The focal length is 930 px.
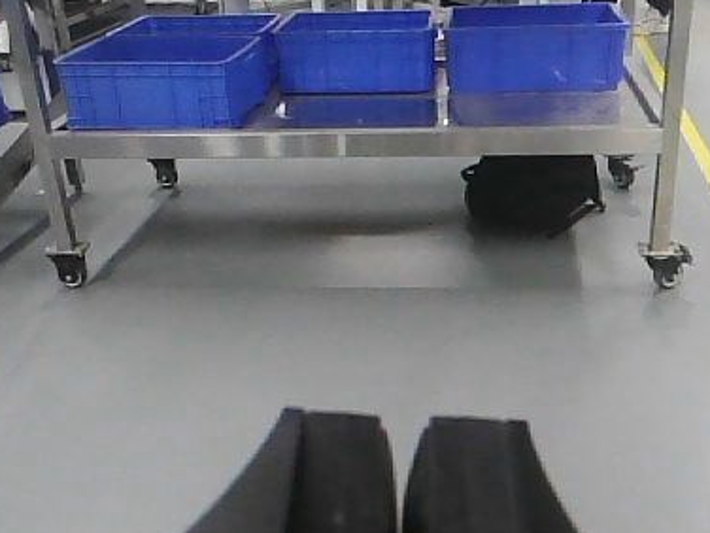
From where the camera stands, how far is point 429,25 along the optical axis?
8.024ft

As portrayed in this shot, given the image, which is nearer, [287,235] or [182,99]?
[182,99]

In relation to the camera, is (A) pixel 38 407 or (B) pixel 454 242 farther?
(B) pixel 454 242

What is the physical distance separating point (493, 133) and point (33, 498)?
1.196 metres

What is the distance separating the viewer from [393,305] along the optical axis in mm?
2141

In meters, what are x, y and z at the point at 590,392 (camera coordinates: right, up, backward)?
(0.452, -0.242, -1.782)

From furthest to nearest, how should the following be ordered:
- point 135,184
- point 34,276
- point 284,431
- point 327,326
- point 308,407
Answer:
point 135,184 → point 34,276 → point 327,326 → point 308,407 → point 284,431

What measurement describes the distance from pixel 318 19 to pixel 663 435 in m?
1.522

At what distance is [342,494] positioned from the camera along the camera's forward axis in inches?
4.01

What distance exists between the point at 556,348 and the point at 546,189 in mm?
630

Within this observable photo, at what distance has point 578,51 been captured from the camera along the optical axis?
92.44 inches

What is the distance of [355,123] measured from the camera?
218.8cm

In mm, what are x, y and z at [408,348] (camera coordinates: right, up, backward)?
(114, -173, -1957)

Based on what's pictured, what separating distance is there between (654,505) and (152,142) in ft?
4.430

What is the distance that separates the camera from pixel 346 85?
97.04 inches

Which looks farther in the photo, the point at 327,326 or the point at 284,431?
the point at 327,326

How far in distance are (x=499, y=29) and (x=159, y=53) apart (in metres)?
0.907

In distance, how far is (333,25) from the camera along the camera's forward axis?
2614 mm

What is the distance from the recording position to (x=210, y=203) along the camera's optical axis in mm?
2776

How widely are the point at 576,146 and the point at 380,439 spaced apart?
2.027 m

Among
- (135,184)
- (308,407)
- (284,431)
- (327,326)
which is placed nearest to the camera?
(284,431)

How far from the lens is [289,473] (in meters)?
0.103

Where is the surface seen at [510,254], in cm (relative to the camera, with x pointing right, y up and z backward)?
(39.8, 3.1, -236.8)
